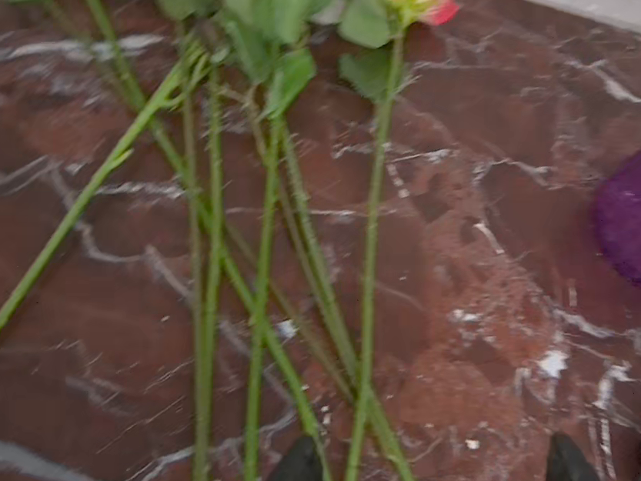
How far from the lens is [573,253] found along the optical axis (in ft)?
1.228

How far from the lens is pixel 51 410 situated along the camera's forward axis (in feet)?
0.954

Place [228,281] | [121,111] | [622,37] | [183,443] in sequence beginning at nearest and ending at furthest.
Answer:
[183,443]
[228,281]
[121,111]
[622,37]

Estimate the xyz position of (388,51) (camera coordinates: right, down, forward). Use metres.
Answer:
(0.058, -0.149, 0.420)

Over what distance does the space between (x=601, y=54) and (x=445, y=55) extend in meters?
0.194

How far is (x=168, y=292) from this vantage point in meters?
0.321

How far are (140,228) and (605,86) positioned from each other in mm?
434

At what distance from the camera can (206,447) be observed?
28.8cm

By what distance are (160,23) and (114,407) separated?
255 millimetres

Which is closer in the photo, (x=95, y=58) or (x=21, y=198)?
(x=21, y=198)

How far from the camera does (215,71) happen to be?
378 millimetres

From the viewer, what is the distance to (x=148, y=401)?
0.297 metres

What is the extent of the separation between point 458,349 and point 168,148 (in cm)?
21.9

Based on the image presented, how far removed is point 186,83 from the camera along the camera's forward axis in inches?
14.52

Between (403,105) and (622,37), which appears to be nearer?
(403,105)

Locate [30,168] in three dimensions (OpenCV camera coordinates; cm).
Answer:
(-16.3, -4.3, 34.3)

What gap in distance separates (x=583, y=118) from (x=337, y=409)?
0.334 meters

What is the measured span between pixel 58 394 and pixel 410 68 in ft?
1.045

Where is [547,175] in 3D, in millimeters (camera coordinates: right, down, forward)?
(191, -50, 404)

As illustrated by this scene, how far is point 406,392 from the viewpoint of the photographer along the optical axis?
1.032 ft

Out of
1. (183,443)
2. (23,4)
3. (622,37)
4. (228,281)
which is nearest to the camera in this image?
(183,443)

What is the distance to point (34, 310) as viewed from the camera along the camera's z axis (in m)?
0.309

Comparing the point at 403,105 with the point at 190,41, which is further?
the point at 403,105
